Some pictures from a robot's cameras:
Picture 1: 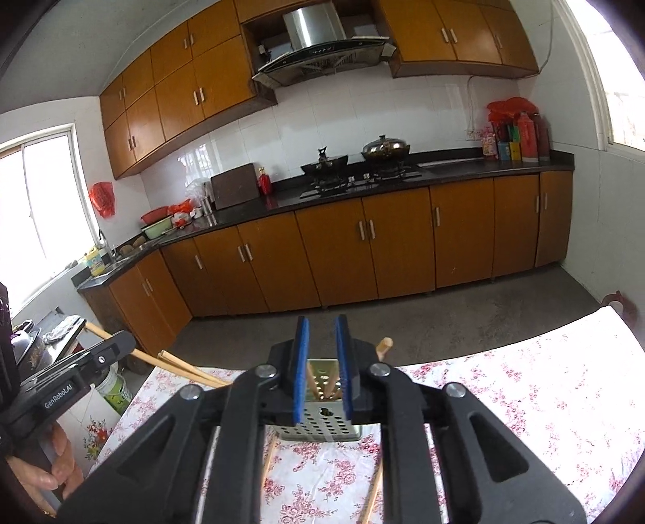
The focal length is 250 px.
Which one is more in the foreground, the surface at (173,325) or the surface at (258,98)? the surface at (258,98)
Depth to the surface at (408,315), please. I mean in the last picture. 1.42 m
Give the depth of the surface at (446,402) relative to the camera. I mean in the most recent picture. 0.07 m
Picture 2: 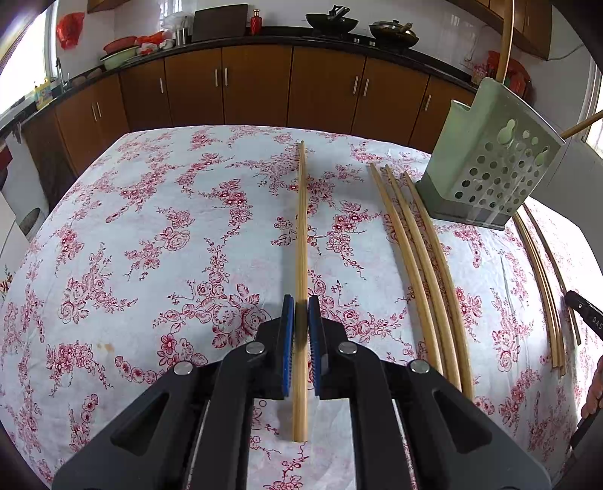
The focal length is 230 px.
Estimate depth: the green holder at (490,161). 0.14 m
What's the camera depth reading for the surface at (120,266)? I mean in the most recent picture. 0.13 m
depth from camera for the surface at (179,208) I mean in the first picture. 1.94 m
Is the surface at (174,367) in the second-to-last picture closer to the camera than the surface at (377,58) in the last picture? yes
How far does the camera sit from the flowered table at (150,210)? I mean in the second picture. 0.17 m
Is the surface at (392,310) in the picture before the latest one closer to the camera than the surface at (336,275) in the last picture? no
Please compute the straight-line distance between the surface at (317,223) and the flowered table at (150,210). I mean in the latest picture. 0.14 m
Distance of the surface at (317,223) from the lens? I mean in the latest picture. 0.17 m
